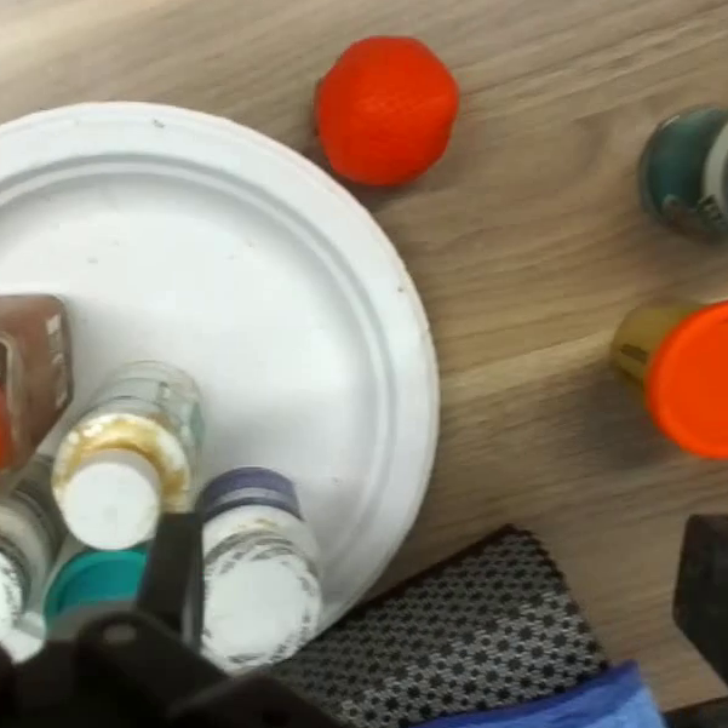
Query: How do I get the orange plushie at (x=388, y=112) to the location of the white plate at (x=273, y=294)? Answer in camera directions: left/right, up/down, forward/back.
Result: left 35 millimetres; down 47 millimetres; forward 57 millimetres
Query: Does the orange plushie have a width larger than 20 millimetres? Reply YES or NO.
Result: YES
